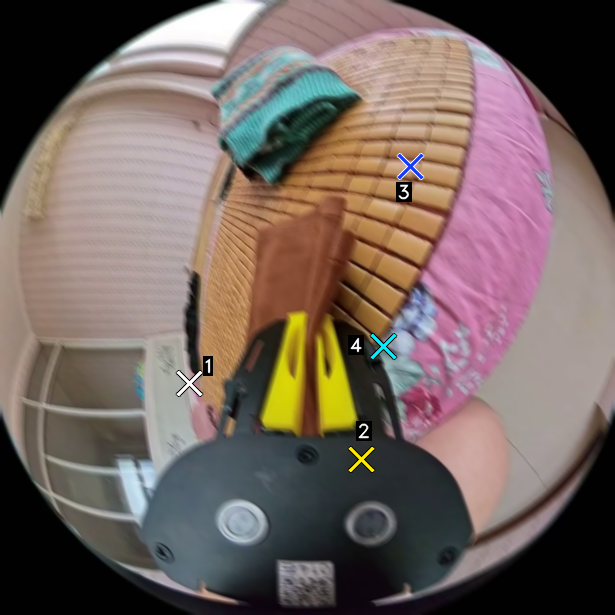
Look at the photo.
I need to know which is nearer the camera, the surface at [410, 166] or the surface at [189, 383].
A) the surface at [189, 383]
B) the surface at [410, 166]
B
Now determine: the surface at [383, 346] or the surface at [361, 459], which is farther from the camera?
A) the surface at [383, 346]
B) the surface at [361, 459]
A
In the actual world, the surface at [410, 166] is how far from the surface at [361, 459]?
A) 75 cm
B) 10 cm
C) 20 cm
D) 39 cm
C
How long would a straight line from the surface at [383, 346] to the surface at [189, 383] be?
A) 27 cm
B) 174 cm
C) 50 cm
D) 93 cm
B
